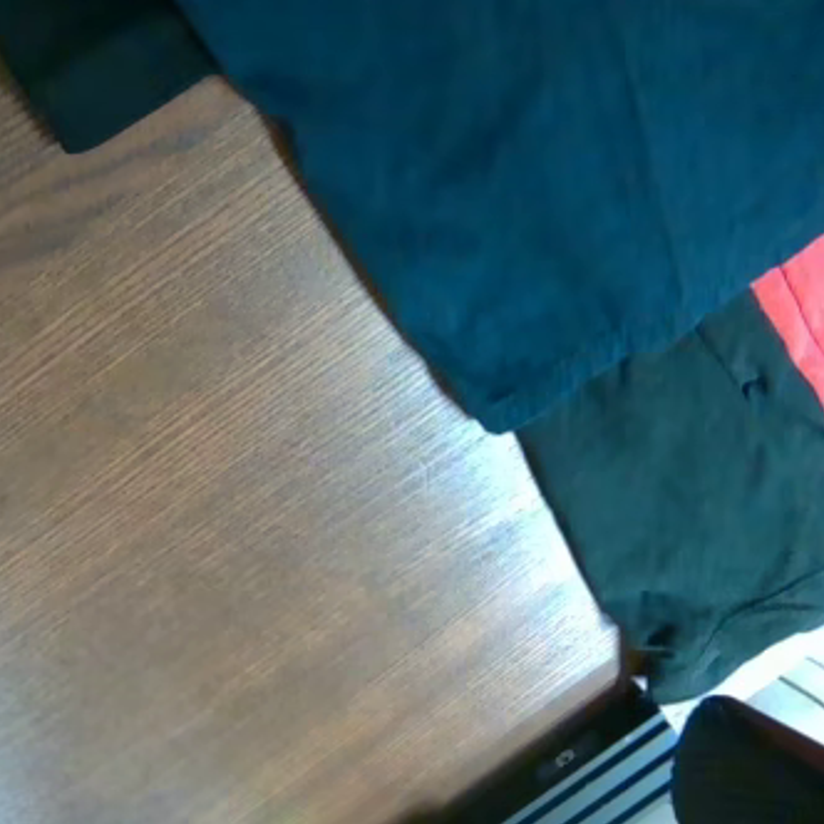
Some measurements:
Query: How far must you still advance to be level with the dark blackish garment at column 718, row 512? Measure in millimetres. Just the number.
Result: 228
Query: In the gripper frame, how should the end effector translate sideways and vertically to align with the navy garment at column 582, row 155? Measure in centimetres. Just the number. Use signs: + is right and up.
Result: [9.0, 4.7]
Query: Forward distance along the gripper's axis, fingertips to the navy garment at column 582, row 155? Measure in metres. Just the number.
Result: 0.203
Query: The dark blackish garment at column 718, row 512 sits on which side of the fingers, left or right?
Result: right
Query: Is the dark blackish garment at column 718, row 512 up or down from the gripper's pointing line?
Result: down
